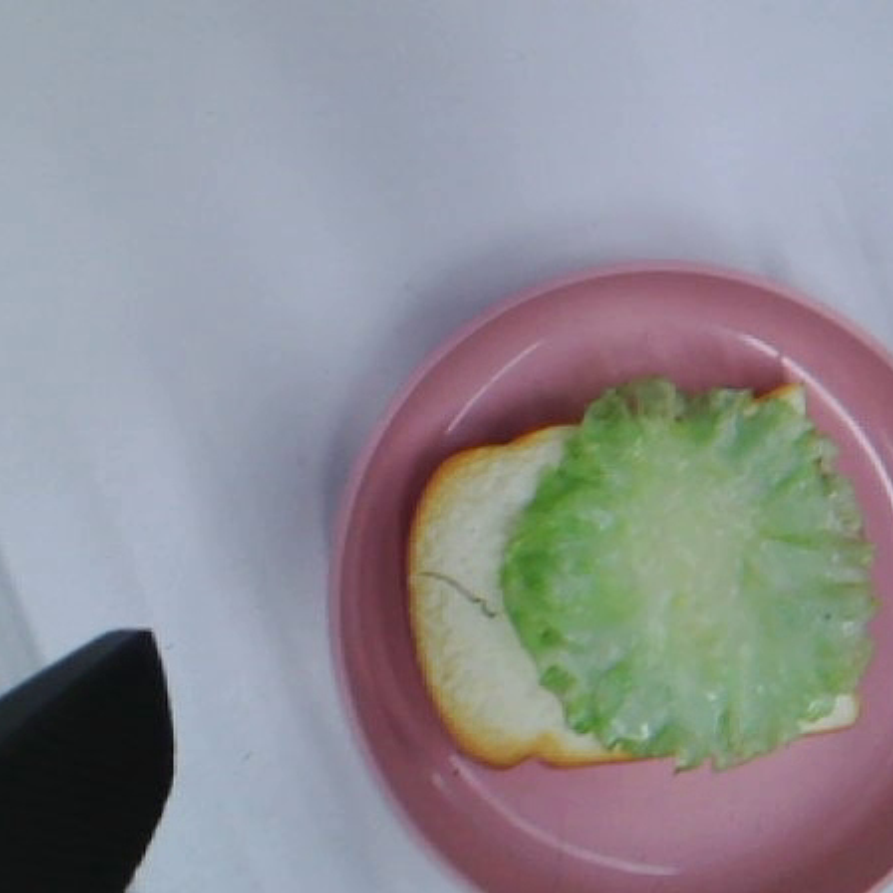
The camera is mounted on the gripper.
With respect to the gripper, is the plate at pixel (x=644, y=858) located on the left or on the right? right
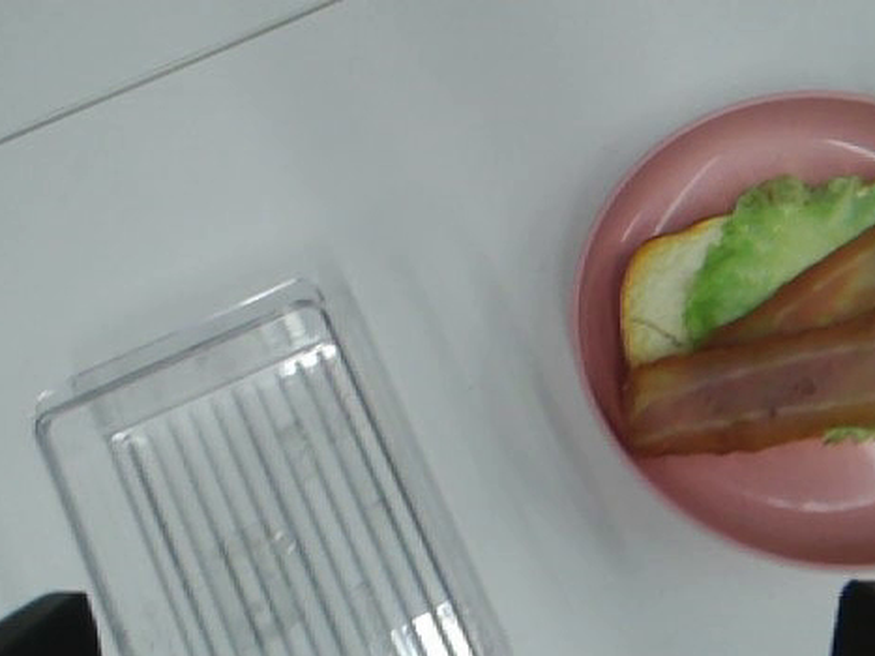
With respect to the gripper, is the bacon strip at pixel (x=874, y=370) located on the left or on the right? right
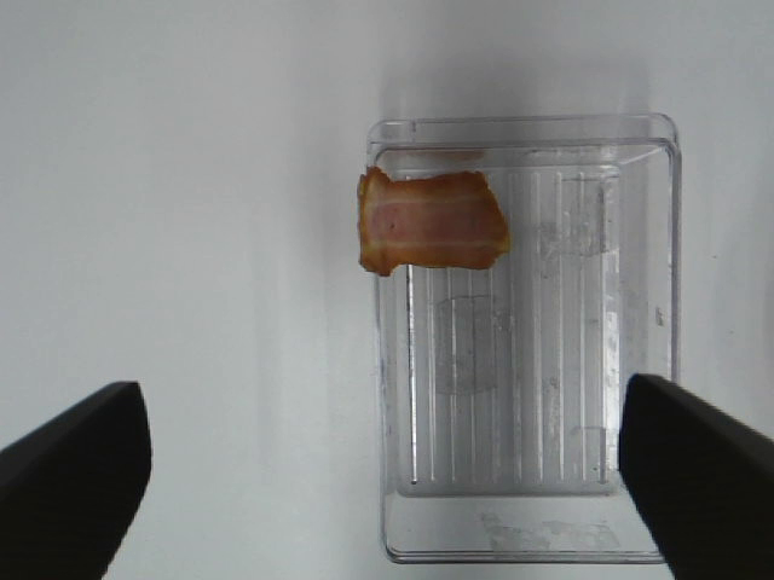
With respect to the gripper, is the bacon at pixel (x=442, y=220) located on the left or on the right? right
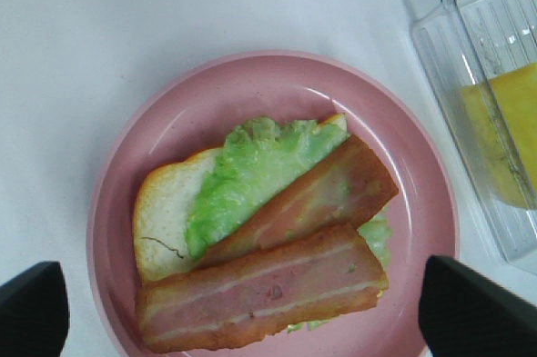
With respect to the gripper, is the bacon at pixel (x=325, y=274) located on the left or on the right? right
